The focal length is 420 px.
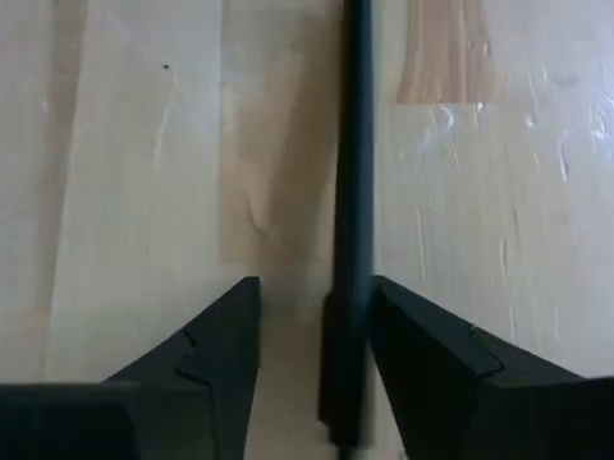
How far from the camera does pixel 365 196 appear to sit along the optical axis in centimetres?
10.7

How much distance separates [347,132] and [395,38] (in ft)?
0.110

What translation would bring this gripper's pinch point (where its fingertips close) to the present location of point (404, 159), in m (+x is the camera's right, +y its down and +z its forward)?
(0.022, -0.037, 0.001)

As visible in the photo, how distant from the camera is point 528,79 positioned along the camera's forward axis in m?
0.120

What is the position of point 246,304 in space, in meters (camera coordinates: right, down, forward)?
(-0.013, 0.016, 0.086)

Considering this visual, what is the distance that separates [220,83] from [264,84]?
0.012m

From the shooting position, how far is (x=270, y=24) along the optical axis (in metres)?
0.118

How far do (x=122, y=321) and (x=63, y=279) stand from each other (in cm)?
1.8

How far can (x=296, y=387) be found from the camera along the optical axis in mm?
92

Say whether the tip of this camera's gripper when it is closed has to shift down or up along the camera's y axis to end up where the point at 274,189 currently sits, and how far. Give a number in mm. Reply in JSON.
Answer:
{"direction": "up", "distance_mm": 28}

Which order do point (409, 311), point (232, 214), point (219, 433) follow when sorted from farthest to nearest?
1. point (232, 214)
2. point (409, 311)
3. point (219, 433)

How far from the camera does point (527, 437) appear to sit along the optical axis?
0.050 metres

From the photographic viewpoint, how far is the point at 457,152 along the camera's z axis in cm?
11.3

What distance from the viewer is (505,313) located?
0.339 feet

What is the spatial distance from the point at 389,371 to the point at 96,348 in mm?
67

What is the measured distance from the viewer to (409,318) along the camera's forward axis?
80mm

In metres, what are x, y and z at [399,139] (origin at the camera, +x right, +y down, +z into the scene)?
(0.025, -0.024, 0.112)

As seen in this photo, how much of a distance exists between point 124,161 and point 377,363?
8.0 centimetres

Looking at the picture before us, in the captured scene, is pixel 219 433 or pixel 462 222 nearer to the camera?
pixel 219 433

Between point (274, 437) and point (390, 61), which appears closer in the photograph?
point (274, 437)

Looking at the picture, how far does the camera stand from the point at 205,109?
110mm

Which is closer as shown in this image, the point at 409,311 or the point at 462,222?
the point at 409,311

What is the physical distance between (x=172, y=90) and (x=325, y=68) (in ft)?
0.140

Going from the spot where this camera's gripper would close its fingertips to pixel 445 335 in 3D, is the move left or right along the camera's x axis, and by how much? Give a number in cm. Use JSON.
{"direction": "right", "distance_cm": 2.0}

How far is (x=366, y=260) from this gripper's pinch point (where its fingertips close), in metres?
0.017

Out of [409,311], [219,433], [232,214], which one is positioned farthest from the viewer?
[232,214]

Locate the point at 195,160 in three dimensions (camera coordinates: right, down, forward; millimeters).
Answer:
(-29, -18, 106)
